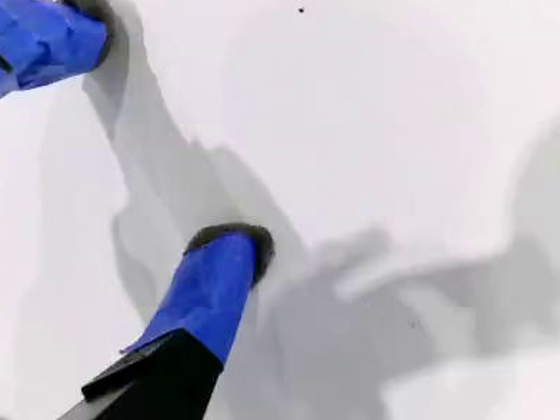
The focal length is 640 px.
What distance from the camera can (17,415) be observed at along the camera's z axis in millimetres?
206

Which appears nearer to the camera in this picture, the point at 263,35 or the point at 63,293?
the point at 263,35

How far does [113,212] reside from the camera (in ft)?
0.52

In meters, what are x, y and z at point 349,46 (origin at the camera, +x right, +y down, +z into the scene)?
(0.013, -0.030, 0.115)

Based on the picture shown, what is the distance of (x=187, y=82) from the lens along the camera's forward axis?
0.13 metres

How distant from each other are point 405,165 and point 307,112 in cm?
2.1

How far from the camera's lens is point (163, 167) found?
0.14 meters

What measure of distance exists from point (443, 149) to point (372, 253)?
2.7cm

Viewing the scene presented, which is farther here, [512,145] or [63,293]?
[63,293]

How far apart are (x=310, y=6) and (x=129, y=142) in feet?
0.18

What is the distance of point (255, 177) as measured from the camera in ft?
0.44

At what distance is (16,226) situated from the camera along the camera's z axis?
0.17m

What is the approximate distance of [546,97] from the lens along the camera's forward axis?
0.338 feet

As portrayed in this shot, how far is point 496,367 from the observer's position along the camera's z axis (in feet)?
0.42

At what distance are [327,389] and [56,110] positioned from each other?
0.09m

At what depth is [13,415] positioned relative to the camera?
0.677 ft

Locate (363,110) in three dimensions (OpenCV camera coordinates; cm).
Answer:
(1.5, -1.8, 11.8)

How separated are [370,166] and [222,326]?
0.133ft

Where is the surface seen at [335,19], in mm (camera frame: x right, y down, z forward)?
(10, -34, 114)

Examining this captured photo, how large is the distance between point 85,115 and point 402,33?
78mm
